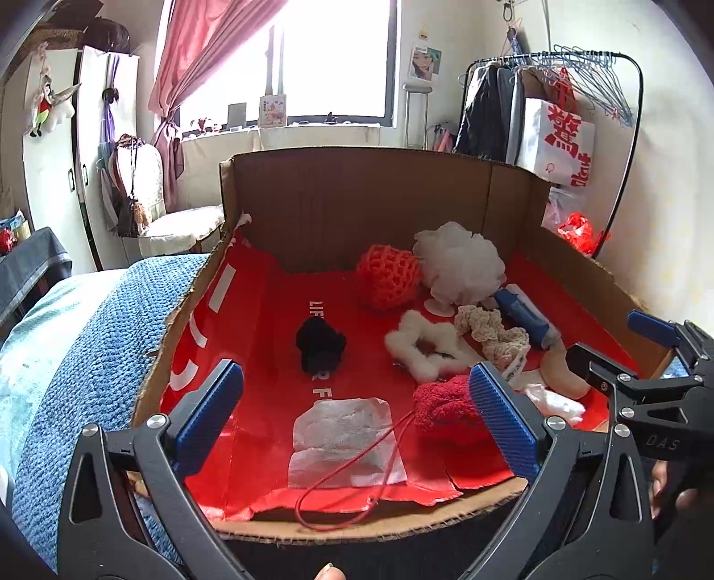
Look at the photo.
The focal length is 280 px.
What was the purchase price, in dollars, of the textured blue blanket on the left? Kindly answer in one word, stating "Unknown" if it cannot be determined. Unknown
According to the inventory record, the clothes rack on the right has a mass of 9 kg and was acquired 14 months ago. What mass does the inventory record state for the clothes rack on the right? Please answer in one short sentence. The inventory record states that the clothes rack has a mass of 9 kg.
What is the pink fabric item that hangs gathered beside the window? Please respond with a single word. Curtain
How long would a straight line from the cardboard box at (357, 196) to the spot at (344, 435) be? Around 21.9 cm
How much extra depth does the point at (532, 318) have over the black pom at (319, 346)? Around 2.9 cm
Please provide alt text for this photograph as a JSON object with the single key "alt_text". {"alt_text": "Black and blue robotic grippers in front of an open cardboard box lined with red material and holding assorted soft items in a bright room."}
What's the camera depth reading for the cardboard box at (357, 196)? Around 26.9 cm
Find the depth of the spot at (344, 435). Around 13.4 cm
